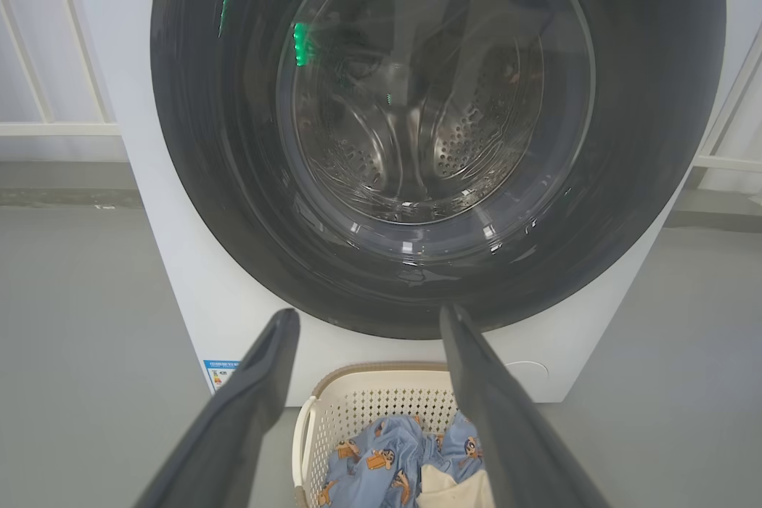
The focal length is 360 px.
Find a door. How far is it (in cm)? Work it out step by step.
Position in the image: (642, 181)
Opposite edges: (176, 169), (686, 169)
Span in pixels = 686 − 176 = 510 px
Real span ≈ 45.9 cm
Depth = focal length × real span / span in pixels = 360 × 45.9 / 510 = 32.4 cm
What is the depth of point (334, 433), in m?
0.509
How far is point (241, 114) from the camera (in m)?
0.313
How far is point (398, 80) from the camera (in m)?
0.355
